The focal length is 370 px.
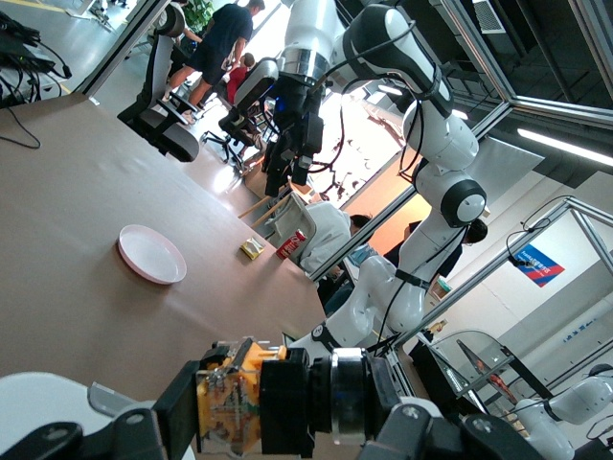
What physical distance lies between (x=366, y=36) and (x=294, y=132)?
19.3cm

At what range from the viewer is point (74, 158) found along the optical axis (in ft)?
3.28

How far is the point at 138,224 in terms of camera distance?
1.01 meters

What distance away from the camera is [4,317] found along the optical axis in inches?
21.81

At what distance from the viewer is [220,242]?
134.5cm

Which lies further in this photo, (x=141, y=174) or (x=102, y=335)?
(x=141, y=174)

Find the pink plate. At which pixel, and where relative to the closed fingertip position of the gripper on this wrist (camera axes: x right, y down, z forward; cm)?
(150, 255), offset (-39.3, -0.8, 77.7)

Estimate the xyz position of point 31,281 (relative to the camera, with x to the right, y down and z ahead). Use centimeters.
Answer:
(-47.9, 8.1, 63.2)

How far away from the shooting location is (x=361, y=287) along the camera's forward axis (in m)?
1.08

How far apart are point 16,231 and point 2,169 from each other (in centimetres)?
18.3

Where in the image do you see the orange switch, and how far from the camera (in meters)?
(234, 399), 0.134 meters

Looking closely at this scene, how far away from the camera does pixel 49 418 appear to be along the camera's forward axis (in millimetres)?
359

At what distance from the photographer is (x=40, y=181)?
0.83 metres

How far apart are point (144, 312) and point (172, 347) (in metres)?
0.10

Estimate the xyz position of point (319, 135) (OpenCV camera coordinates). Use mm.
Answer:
(17, -167, 629)

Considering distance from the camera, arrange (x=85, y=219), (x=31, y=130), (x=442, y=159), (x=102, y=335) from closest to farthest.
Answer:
(x=102, y=335) < (x=442, y=159) < (x=85, y=219) < (x=31, y=130)

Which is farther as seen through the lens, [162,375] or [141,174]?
[141,174]

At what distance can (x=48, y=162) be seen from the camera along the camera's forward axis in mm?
905

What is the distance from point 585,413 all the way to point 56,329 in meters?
1.67
